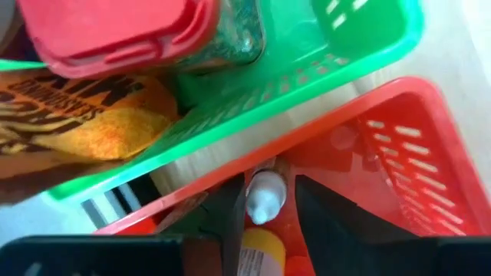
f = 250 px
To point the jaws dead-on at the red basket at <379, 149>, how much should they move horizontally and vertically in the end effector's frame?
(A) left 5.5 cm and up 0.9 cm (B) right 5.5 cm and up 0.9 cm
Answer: B
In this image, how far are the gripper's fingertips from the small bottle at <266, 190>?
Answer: 1.0 cm
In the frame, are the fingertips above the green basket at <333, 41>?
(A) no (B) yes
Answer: A
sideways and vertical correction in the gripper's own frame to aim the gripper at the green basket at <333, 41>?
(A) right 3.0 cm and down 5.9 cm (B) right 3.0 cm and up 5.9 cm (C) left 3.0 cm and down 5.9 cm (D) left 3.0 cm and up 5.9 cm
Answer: B
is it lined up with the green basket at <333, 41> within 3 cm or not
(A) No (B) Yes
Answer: A
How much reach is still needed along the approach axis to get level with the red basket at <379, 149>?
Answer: 1.7 cm
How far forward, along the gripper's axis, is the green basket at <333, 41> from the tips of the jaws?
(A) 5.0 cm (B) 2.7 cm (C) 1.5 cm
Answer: B
